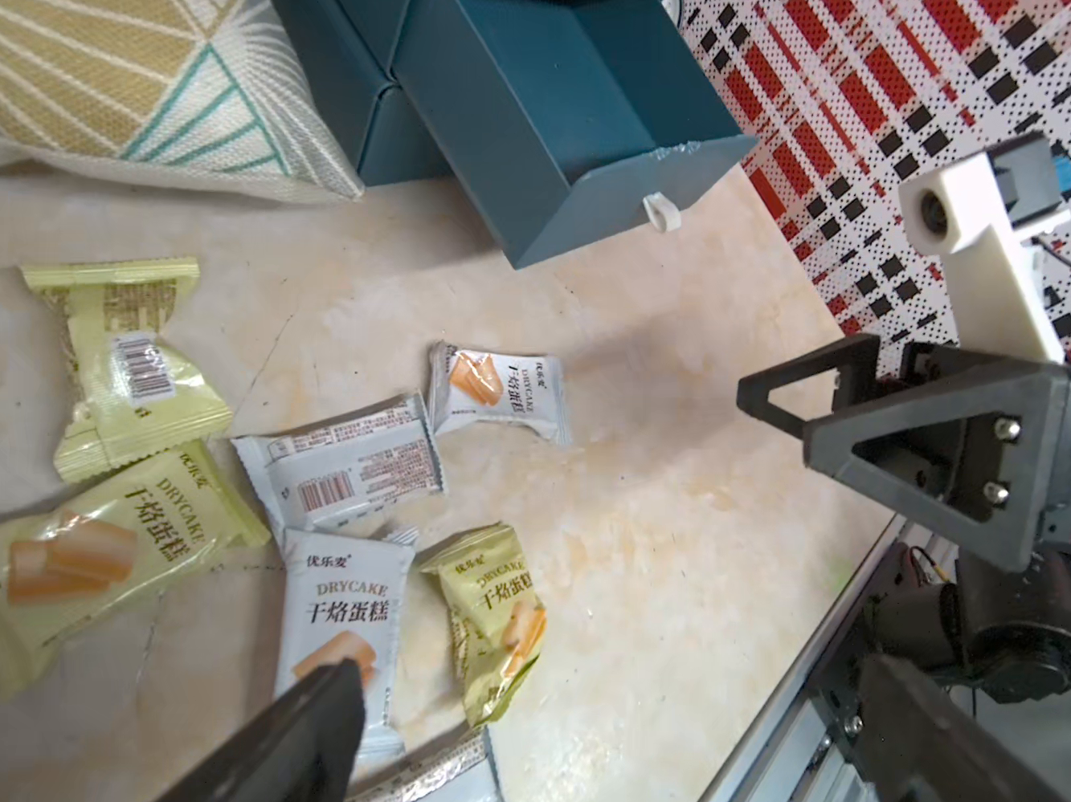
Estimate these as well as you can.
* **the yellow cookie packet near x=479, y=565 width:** 0.045 m.
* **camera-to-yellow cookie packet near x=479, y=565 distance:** 0.253 m.
